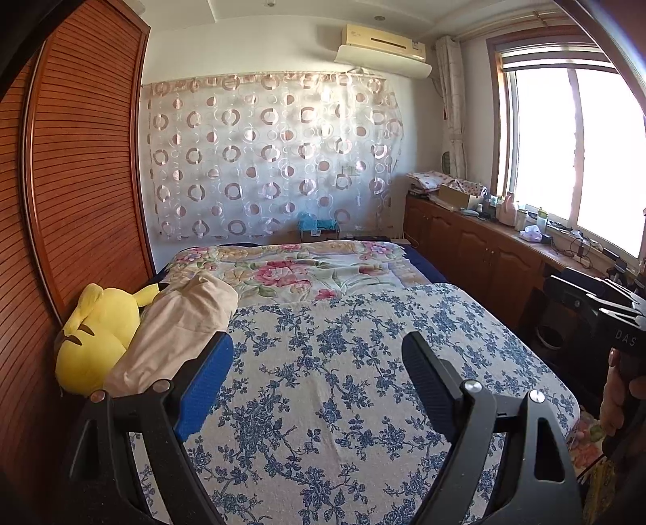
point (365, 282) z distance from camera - 44.0 in
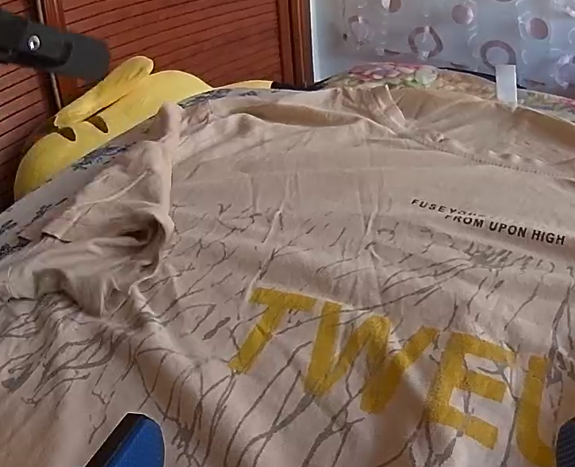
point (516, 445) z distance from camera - 5.5 in
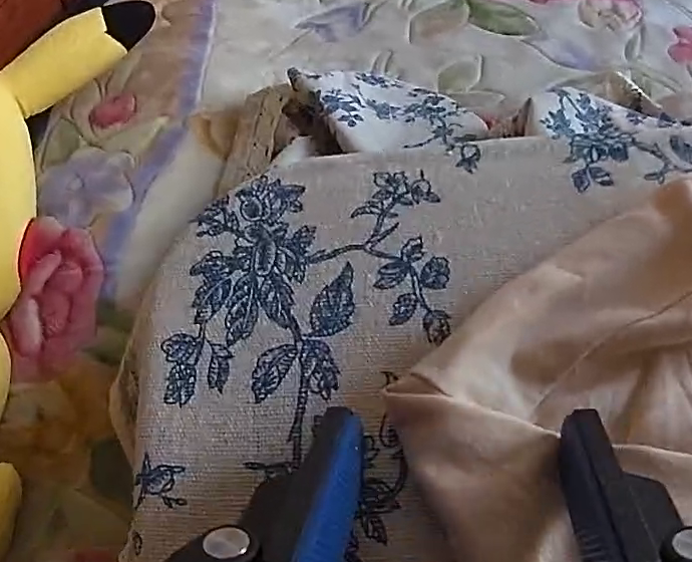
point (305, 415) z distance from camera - 5.2 in
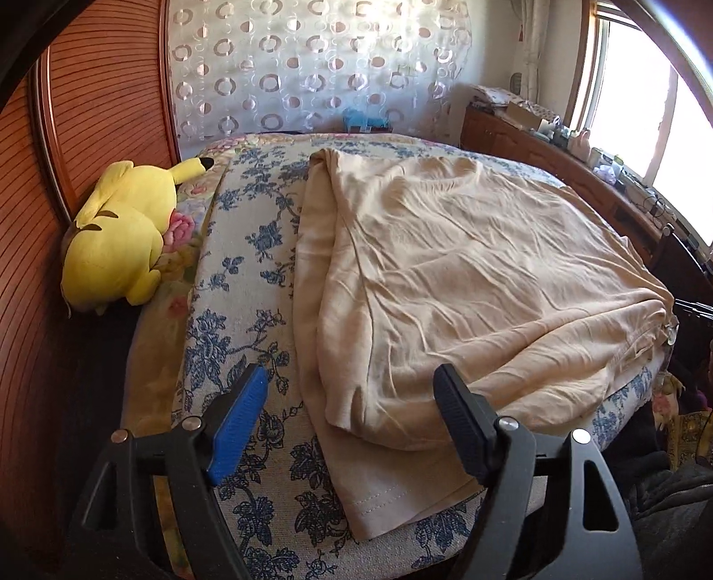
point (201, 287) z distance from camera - 6.5 in
